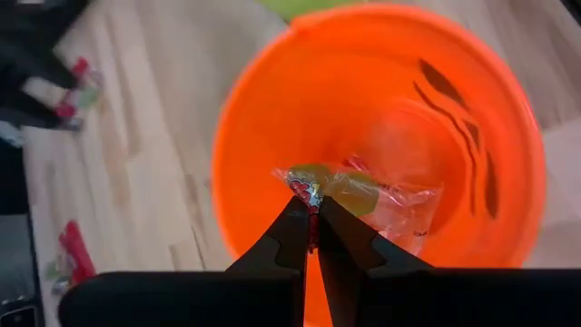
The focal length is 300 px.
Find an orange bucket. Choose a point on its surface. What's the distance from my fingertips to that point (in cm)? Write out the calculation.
Where the fingertips would meet: pixel (316, 213), depth ~ 10.9 cm
Orange bucket: pixel (376, 83), depth ~ 19.0 cm
Ahead = object depth - fingertip depth = 19.0 - 10.9 = 8.1 cm
Right of the fingertips ~ 4.6 cm
Down from the fingertips ~ -7.0 cm
Distance = sqrt(ahead**2 + right**2 + down**2) = sqrt(8.1**2 + 4.6**2 + (-7.0)**2) = 11.7 cm
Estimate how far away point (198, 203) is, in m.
0.33
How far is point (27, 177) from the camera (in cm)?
53.5
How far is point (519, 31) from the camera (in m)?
0.20
